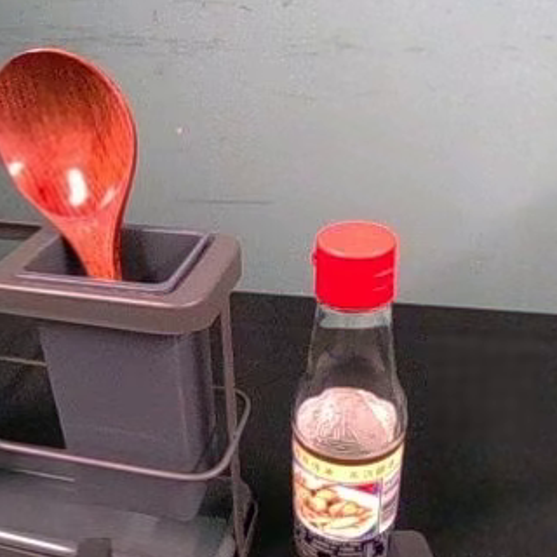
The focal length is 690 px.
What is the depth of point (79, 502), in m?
0.366
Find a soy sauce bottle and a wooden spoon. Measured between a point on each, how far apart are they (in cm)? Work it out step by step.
Soy sauce bottle: at (352, 453), depth: about 27.5 cm
Wooden spoon: at (61, 138), depth: about 28.2 cm
Offset in the image plane: about 17.4 cm
Depth offset = 28.2 - 27.5 = 0.7 cm
Straight-line distance = sqrt(offset in the image plane^2 + depth offset^2) = sqrt(17.4^2 + 0.7^2) = 17.4 cm
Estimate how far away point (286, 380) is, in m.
0.470
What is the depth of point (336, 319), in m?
0.256
